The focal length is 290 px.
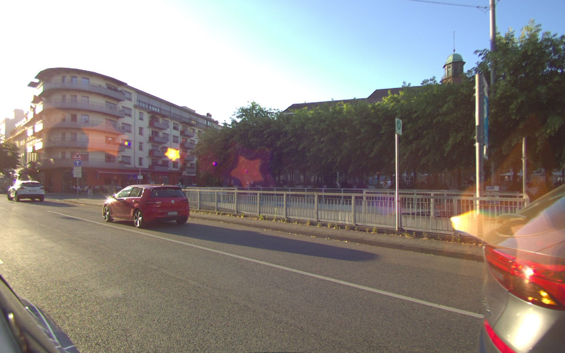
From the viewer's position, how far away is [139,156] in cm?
5494

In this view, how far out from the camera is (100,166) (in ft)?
149

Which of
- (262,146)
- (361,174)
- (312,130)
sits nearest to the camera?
(361,174)

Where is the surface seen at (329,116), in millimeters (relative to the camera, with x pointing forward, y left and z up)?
(22282, -3919, 4344)

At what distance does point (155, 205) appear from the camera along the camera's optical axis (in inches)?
358

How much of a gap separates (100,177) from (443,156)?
4853cm

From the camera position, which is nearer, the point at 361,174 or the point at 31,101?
the point at 361,174

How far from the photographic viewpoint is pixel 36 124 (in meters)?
53.8

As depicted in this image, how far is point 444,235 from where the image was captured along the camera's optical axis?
1070 cm

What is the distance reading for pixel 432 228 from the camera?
1094cm

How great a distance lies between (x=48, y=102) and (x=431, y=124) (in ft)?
185

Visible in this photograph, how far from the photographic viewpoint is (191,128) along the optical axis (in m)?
71.4

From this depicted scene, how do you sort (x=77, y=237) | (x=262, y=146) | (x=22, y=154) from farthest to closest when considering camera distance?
(x=22, y=154) > (x=262, y=146) > (x=77, y=237)

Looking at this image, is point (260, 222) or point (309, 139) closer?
point (260, 222)

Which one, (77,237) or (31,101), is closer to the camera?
(77,237)

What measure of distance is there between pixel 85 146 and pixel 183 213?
143 feet

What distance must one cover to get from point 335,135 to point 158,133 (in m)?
48.4

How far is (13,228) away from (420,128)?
19175 millimetres

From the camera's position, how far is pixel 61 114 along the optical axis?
1754 inches

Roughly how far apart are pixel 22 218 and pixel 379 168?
65.6ft

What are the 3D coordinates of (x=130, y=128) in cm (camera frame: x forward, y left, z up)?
(5311, 2675, 821)

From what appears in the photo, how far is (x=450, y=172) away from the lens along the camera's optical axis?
16.2m

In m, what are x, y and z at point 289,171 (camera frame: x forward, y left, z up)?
(26.12, -0.98, 0.30)
